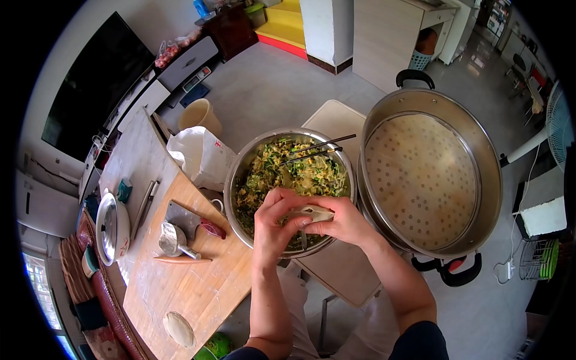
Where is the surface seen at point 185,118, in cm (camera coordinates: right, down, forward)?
(-78.9, -48.7, 104.6)

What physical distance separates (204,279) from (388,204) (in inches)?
22.33

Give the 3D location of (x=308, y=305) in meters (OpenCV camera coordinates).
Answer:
(0.059, 0.654, 0.876)

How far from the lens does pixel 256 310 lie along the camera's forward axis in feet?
0.981

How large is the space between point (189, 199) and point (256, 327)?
1.558 ft

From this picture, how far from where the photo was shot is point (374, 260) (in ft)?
0.974

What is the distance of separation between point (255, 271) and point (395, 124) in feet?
1.410

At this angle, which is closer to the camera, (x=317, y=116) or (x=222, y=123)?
(x=317, y=116)

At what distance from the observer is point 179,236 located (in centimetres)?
48.0

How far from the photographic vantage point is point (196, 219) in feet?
1.748

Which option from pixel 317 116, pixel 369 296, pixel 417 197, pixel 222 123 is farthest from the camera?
pixel 222 123

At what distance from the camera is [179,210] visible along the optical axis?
557mm

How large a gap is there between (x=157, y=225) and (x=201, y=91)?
4.281ft

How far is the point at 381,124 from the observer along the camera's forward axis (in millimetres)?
377

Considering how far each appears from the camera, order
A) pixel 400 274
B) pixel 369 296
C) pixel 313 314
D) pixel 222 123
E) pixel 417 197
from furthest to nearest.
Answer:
pixel 222 123, pixel 313 314, pixel 369 296, pixel 417 197, pixel 400 274

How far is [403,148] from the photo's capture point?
14.14 inches

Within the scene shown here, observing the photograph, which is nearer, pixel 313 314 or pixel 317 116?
pixel 317 116

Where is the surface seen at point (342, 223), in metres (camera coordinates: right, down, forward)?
(0.074, 0.058, 0.298)

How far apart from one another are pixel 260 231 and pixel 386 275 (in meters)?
0.239

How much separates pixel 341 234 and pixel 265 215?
0.425 ft

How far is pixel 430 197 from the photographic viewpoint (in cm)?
32.0

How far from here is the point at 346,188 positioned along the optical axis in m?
0.456
